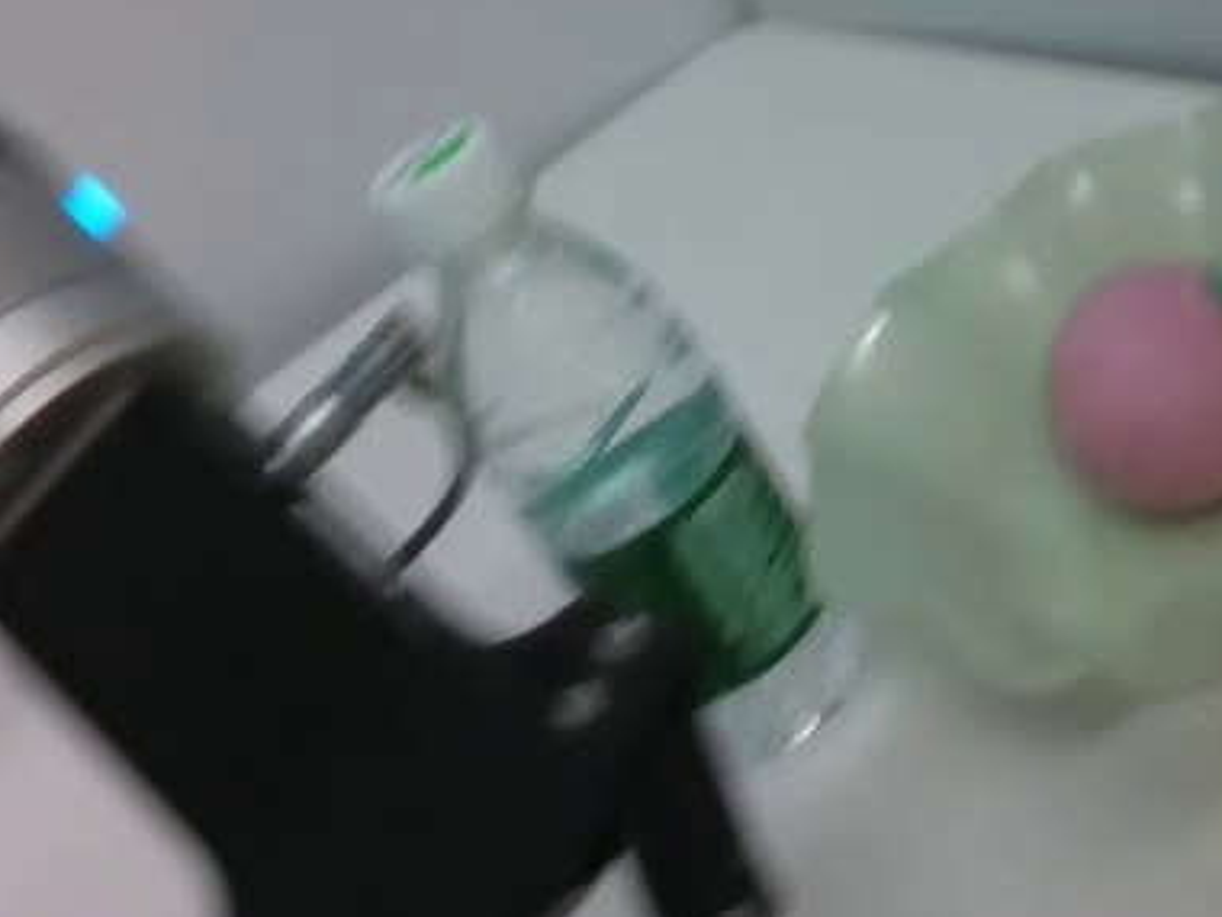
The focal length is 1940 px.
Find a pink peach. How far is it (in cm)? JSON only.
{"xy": [1168, 387], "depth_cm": 47.4}
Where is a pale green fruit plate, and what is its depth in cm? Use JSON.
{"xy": [956, 490], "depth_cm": 52.4}
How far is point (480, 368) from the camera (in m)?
0.454
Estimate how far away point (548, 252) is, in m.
0.452
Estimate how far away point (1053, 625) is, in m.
0.486
